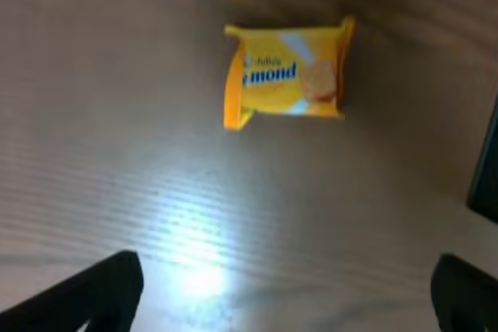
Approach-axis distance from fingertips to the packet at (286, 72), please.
11.5 centimetres
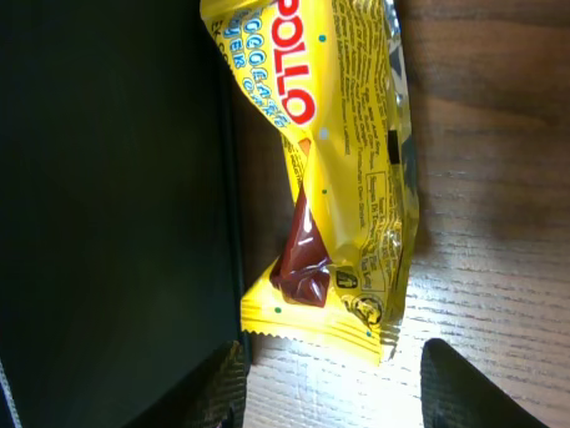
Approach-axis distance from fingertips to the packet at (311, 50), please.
2.4 centimetres
